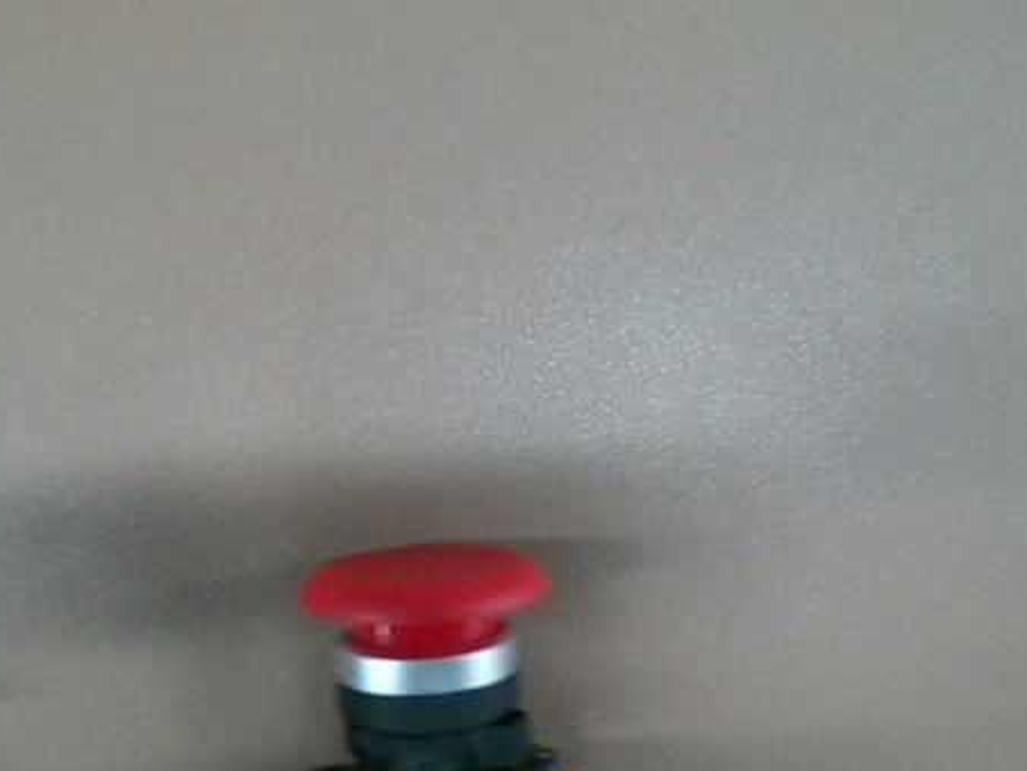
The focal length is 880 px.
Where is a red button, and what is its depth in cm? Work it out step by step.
Pixel: (412, 599)
Edges: (311, 613), (546, 587)
Size in the image = √((546 − 311)² + (613 − 587)²) = 236 px
Physical size ≈ 3.8 cm
Distance = focal length × physical size / size in the image = 880 × 3.8 / 236 = 14.2 cm
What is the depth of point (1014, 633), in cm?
16.1
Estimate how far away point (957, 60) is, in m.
0.15
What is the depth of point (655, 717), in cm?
16.2
